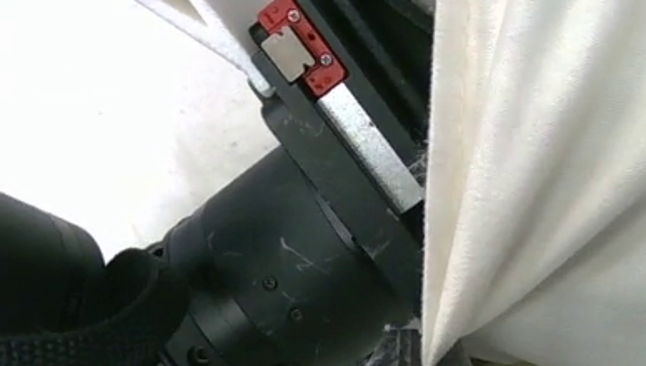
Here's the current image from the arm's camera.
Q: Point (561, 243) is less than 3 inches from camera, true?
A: nope
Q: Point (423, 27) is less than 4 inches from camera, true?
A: nope
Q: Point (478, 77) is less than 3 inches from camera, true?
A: nope
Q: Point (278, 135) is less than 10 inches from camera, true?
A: yep
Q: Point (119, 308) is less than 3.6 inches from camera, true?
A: nope
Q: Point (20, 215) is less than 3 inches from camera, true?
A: nope
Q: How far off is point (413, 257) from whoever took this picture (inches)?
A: 5.8 inches
